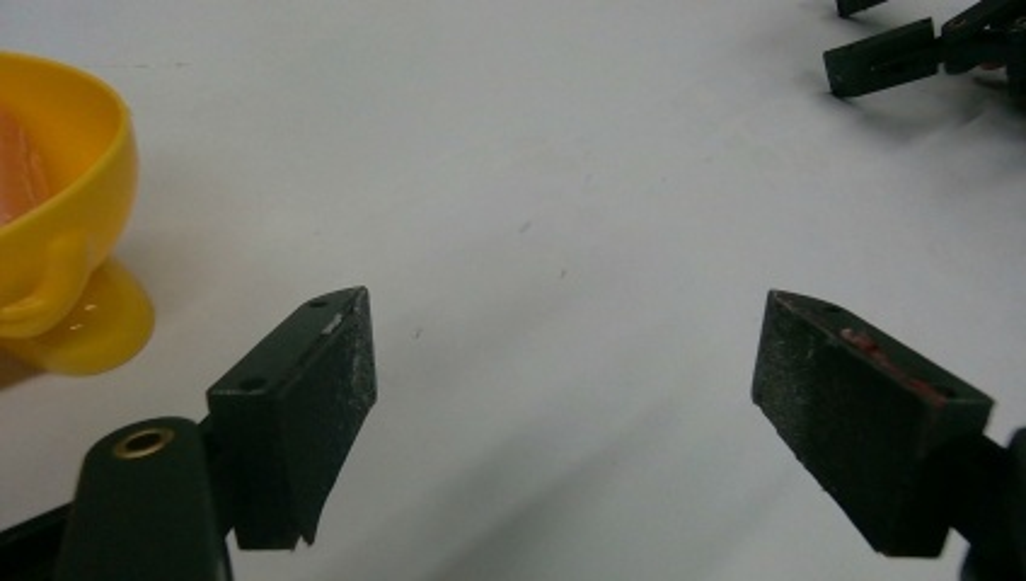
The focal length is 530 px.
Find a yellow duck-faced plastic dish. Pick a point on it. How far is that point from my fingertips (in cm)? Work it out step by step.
Where the fingertips would meet: pixel (558, 325), depth ≈ 11.4 cm
Yellow duck-faced plastic dish: pixel (98, 330), depth ≈ 13.3 cm
Ahead = object depth - fingertip depth = 13.3 - 11.4 = 1.9 cm
Right of the fingertips ≈ -11.6 cm
Down from the fingertips ≈ 0.3 cm
Total distance = √(ahead² + right² + down²) = √(1.9² + (-11.6)² + 0.3²) = 11.8 cm
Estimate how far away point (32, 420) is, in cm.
13.1
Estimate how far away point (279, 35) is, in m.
0.23
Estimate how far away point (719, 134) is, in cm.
22.6
